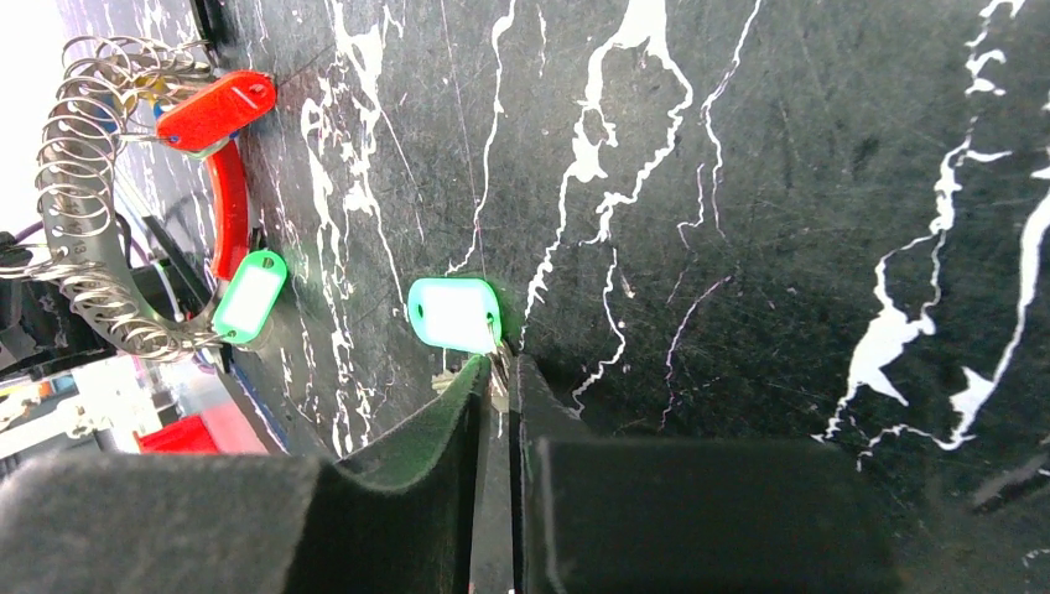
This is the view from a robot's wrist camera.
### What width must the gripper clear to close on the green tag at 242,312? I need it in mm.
22 mm.

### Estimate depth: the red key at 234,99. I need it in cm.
21.1 cm.

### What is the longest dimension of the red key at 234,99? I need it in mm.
48 mm.

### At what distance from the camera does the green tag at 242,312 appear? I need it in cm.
26.8 cm.

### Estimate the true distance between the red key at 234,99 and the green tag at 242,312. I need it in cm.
10.6 cm.

